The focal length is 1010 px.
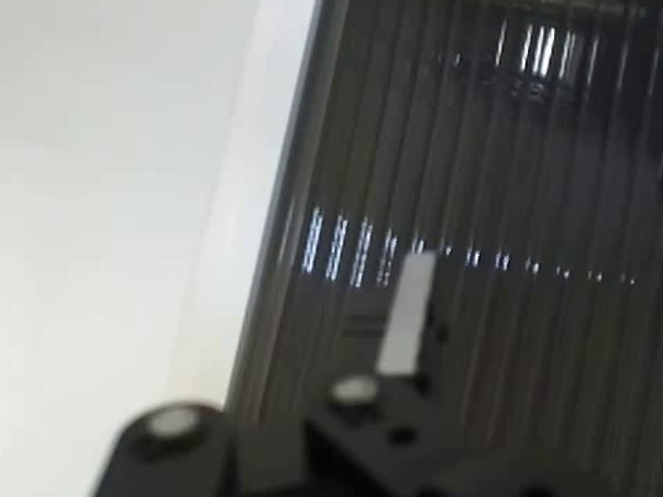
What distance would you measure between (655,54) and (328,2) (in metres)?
0.14

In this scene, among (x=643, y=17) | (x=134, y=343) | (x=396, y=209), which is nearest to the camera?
(x=643, y=17)

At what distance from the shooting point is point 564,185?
32.0cm

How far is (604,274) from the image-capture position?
308 millimetres

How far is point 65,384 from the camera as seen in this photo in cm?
88.5

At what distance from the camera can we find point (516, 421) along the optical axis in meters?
0.32

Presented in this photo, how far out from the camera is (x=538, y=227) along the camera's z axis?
1.064 feet

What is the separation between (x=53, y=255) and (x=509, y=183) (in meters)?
0.65

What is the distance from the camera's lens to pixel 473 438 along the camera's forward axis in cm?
32.9

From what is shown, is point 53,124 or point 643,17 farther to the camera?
point 53,124

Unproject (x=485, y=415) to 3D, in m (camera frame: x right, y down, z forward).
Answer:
(0.050, 0.054, 0.327)

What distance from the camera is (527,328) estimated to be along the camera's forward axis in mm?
322

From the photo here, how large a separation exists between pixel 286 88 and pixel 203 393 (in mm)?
118

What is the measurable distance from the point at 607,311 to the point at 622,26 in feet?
0.30

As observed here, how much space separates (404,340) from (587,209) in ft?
0.65

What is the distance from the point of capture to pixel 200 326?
0.40 metres

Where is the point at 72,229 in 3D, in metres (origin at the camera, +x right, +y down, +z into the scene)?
(-0.212, -0.018, 0.911)

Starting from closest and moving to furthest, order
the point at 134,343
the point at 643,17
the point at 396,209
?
the point at 643,17
the point at 396,209
the point at 134,343

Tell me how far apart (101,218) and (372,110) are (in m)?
0.56

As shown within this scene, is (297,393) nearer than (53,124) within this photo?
Yes

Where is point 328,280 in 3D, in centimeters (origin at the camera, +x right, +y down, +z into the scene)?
(0.0, 1.1, 37.4)

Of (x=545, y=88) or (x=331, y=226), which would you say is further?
(x=331, y=226)

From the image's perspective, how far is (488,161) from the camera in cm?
33.9
